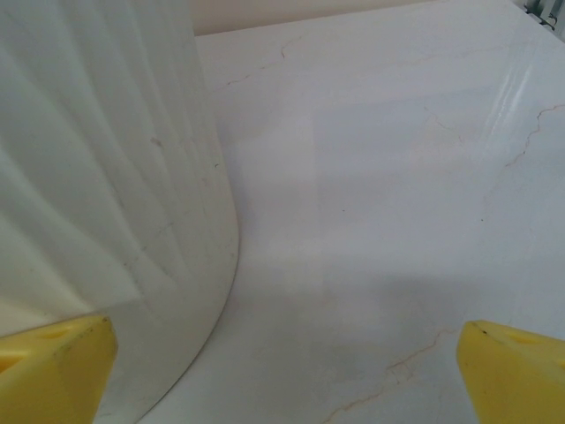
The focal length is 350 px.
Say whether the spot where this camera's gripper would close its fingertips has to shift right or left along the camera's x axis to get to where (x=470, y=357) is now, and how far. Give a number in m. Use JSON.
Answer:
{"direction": "right", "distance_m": 0.048}

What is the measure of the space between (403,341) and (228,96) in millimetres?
242

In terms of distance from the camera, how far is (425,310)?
16.4cm

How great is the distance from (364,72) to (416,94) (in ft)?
0.18

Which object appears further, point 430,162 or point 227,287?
point 430,162

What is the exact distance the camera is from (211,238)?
153 millimetres

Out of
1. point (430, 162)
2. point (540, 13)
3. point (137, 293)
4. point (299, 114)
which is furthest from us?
point (540, 13)

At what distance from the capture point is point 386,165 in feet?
0.75

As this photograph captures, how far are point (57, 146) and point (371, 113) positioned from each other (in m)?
0.23

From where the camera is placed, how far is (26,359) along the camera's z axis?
2.69 inches

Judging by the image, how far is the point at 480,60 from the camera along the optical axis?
29.5 cm

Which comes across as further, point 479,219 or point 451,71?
point 451,71

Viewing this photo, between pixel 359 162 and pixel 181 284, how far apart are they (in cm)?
14.8

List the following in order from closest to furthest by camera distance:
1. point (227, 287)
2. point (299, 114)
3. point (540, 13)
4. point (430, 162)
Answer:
point (227, 287)
point (430, 162)
point (299, 114)
point (540, 13)

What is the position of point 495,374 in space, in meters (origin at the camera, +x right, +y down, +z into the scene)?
(0.049, 0.037, 0.079)

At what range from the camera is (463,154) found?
226 millimetres

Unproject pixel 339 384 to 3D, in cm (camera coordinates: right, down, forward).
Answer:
(2.5, 7.4, 14.9)

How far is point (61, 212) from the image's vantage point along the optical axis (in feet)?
0.27

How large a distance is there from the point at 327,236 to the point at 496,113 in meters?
0.16

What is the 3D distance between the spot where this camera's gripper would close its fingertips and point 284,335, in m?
0.08

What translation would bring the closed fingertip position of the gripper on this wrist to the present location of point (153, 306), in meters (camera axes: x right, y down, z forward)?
(-0.047, 0.000, 0.028)

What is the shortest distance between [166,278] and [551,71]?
323mm

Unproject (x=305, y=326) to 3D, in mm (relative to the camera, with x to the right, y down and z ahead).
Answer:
(12, 55, 167)

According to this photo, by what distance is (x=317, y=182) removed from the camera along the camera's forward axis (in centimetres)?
22.7

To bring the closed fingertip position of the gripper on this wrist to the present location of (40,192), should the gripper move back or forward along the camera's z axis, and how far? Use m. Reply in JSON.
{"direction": "back", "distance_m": 0.017}

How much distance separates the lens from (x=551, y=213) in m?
0.19

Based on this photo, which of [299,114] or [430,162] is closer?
[430,162]
